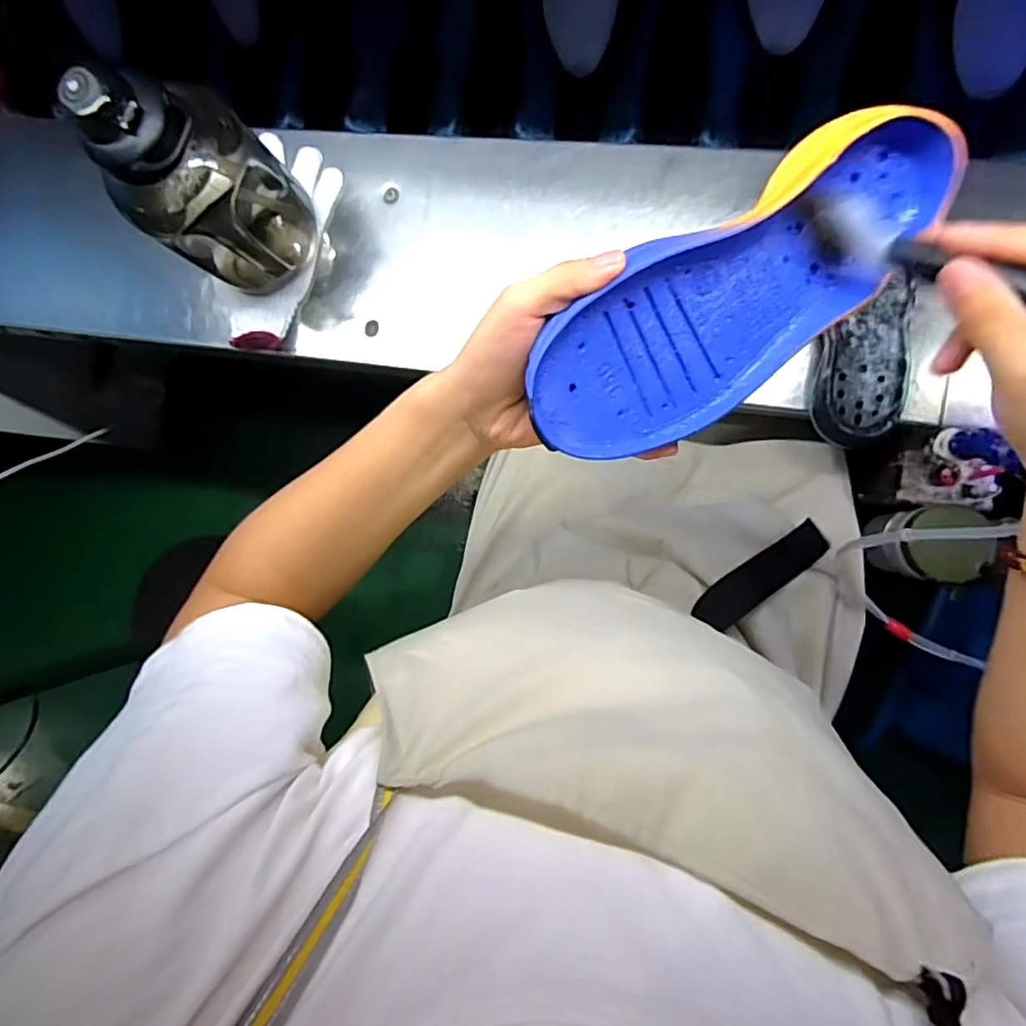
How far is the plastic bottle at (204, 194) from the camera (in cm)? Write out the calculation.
Opposite edges: (78, 65), (293, 279)
Actual size ≈ 26.2 cm
Size in pixels = √((293 - 78)² + (279 - 65)²) = 303 px
Focal length ≈ 600 px
Depth = focal length · actual size / size in pixels = 600 · 26.2 / 303 = 51.9 cm
